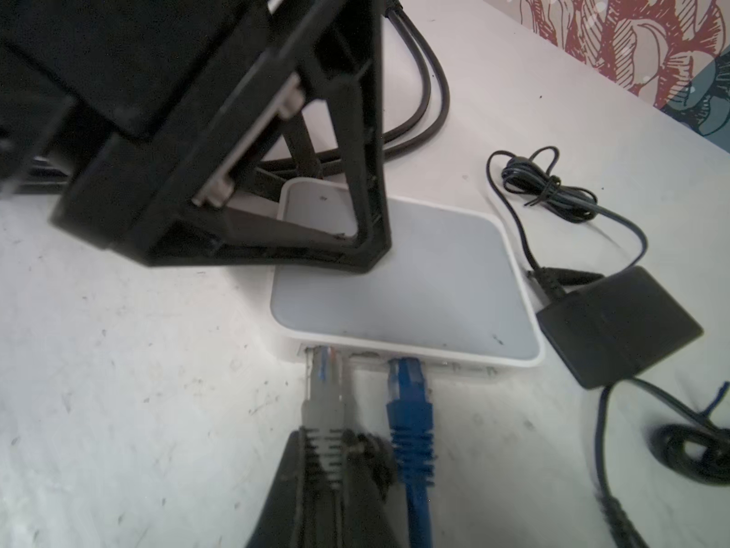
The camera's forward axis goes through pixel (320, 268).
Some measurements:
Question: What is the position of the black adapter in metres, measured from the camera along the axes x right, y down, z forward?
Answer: 0.117, 0.020, 0.122

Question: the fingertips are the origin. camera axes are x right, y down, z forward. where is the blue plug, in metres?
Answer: 0.029, -0.017, 0.005

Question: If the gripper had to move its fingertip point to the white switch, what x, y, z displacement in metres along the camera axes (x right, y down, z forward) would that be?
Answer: 0.032, -0.042, 0.018

